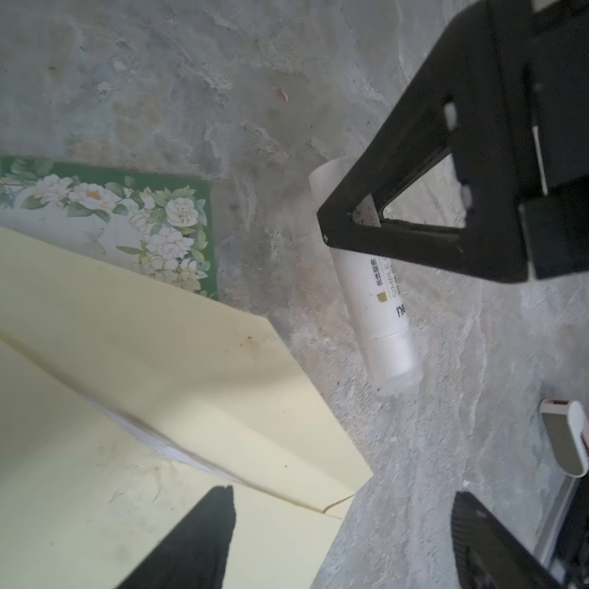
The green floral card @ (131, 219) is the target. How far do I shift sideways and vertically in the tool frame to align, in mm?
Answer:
Left by 104 mm, up by 53 mm
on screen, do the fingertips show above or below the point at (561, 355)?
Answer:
Below
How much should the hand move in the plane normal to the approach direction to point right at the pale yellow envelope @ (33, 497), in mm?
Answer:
Left by 126 mm, down by 36 mm
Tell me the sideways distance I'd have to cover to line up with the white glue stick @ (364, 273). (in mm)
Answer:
Right by 11 mm
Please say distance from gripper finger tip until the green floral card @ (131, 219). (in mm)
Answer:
159 mm
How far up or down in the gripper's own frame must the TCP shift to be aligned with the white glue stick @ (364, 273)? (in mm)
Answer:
Up by 38 mm
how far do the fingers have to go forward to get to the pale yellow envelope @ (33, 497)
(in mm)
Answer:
29 mm
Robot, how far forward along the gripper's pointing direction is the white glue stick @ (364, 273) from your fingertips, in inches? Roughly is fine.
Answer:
3 in
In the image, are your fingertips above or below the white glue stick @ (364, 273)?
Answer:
Below
